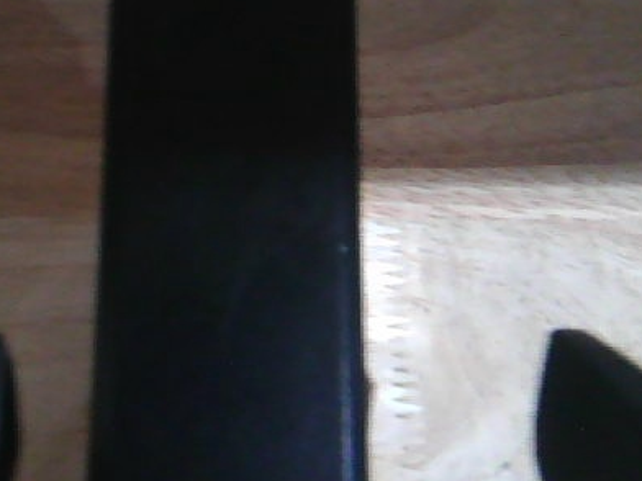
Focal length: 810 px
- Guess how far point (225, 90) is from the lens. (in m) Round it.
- 0.12 metres
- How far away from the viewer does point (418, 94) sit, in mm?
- 222 millimetres
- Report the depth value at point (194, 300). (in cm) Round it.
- 11 centimetres
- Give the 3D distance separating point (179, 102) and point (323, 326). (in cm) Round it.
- 4 centimetres
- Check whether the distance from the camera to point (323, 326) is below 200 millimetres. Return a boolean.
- True
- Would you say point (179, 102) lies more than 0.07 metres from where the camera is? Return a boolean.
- True
